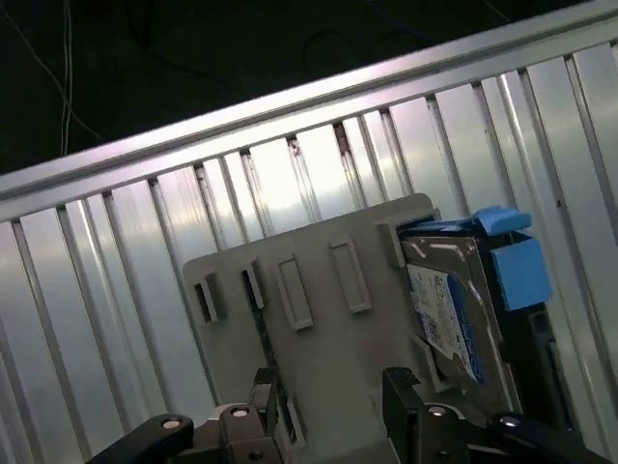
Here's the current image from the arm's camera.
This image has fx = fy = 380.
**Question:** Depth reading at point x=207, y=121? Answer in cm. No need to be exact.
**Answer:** Somewhere near 31 centimeters.

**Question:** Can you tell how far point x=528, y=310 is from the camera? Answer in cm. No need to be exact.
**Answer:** Looks like 16 centimeters.

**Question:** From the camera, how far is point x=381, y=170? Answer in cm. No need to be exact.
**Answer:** 32 centimeters or so.

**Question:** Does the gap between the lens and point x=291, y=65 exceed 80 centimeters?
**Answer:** Yes.

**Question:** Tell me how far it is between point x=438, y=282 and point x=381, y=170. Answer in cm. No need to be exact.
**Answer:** It's about 13 centimeters.

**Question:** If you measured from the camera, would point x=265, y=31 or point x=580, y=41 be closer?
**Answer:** That would be point x=580, y=41.

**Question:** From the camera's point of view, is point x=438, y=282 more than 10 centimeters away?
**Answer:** Yes.

